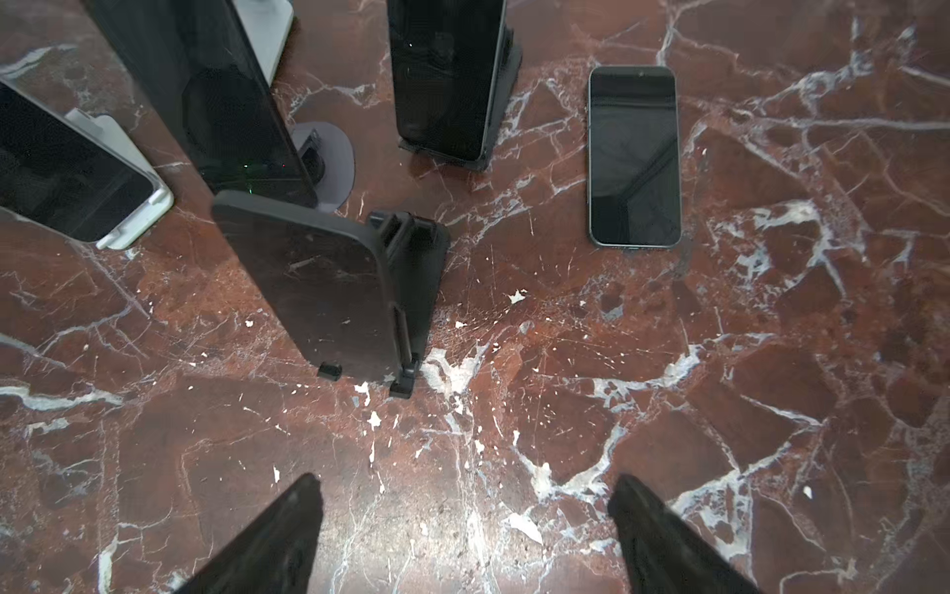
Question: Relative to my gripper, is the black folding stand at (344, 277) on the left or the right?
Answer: left

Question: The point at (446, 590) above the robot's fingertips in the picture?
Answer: no

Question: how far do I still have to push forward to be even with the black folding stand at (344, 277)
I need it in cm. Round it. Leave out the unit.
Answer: 7

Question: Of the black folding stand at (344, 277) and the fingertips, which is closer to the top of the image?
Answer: the black folding stand at (344, 277)

